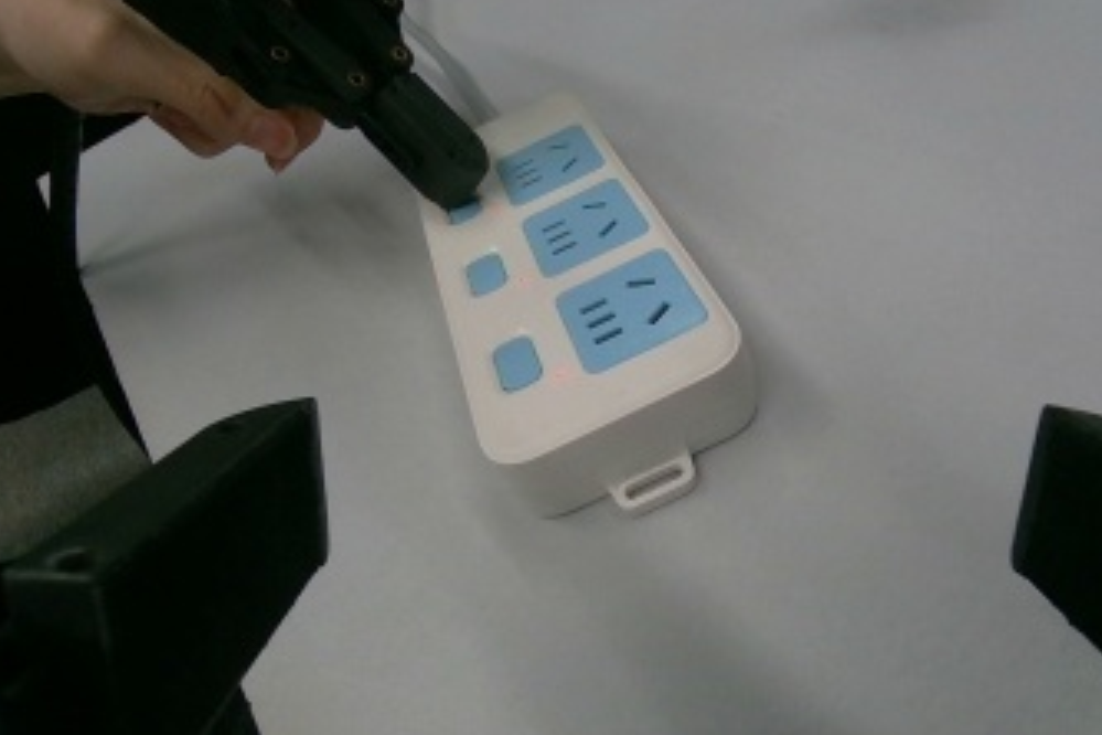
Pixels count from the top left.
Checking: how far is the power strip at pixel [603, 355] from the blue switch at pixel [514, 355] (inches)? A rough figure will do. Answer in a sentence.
Measured point to point, the power strip at pixel [603, 355] and the blue switch at pixel [514, 355] are 1 inch apart.
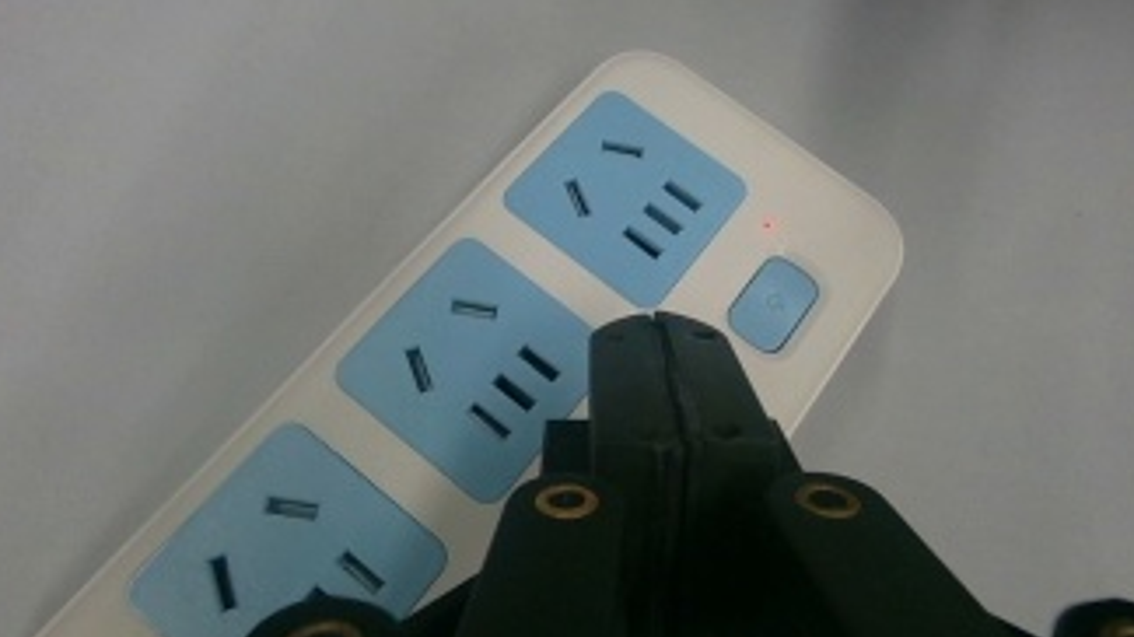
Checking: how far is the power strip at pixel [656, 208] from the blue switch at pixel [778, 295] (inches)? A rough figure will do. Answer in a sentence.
Measured point to point, the power strip at pixel [656, 208] and the blue switch at pixel [778, 295] are 1 inch apart.
